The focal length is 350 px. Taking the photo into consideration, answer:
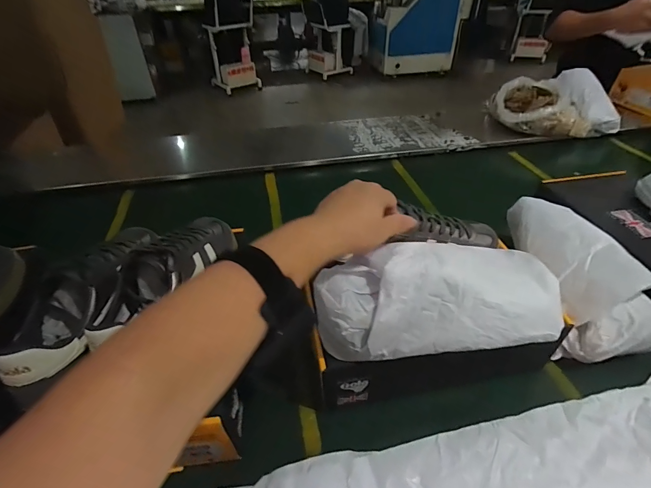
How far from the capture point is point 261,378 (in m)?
0.528

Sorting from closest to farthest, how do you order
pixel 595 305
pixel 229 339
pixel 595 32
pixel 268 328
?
1. pixel 229 339
2. pixel 268 328
3. pixel 595 305
4. pixel 595 32

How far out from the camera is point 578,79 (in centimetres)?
113.7

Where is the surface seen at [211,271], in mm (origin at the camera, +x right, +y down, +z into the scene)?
(-78, 19, 243)

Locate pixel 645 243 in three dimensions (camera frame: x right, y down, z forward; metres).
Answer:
(0.506, 0.000, 0.558)

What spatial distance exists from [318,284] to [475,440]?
0.674 feet

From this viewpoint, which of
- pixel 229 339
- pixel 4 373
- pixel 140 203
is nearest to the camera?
pixel 229 339

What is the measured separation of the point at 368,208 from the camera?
1.072 feet

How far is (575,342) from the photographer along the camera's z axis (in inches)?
19.12

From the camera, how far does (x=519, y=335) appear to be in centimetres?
39.4

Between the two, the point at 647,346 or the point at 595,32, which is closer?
the point at 647,346

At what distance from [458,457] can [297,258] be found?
0.763 ft

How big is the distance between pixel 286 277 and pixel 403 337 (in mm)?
172

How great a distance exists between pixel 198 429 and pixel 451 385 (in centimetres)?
33.0

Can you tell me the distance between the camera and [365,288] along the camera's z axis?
365mm

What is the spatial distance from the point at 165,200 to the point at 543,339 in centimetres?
98.3

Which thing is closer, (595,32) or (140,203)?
(140,203)

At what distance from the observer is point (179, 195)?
3.586 feet

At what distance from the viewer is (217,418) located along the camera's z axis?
34.6cm

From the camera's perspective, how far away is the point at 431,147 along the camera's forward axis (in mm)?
1045

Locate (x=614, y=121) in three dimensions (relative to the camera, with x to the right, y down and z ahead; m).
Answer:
(0.906, -0.385, 1.108)

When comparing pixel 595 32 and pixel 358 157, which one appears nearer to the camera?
pixel 358 157

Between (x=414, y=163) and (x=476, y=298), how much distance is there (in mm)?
738
